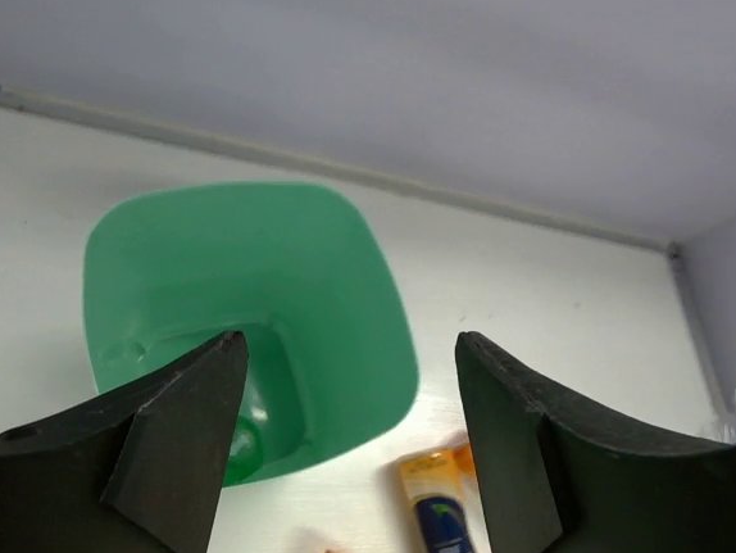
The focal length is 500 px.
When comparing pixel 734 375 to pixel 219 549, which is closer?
pixel 219 549

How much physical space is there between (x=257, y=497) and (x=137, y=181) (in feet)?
1.338

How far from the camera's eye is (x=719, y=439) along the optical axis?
30.78 inches

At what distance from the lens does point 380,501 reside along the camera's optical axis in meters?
0.559

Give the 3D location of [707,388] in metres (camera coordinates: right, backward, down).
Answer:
(0.564, -0.821, 0.186)

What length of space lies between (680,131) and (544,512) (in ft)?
2.603

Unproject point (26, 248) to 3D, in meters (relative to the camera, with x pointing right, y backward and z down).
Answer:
(-0.377, -0.549, -0.031)

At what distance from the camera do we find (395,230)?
0.740 meters

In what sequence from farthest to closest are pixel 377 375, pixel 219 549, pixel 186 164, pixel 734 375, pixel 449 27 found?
pixel 734 375 > pixel 186 164 > pixel 449 27 > pixel 219 549 > pixel 377 375

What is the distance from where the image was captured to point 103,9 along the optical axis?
541mm

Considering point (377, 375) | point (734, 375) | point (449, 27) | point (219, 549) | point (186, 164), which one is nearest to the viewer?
point (377, 375)

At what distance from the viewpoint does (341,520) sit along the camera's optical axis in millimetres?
536

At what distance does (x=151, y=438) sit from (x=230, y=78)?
0.619 meters

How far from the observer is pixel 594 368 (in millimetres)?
754

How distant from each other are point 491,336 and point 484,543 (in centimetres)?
26.8

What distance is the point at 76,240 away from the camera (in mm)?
572

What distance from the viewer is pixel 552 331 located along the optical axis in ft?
2.485

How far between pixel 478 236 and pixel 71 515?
0.766m

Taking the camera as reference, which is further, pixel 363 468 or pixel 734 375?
pixel 734 375

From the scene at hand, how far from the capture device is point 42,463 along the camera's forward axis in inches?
2.27

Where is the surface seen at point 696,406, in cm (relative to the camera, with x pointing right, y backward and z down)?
(52.9, -79.4, 20.8)

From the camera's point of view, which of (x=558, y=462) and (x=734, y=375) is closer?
(x=558, y=462)
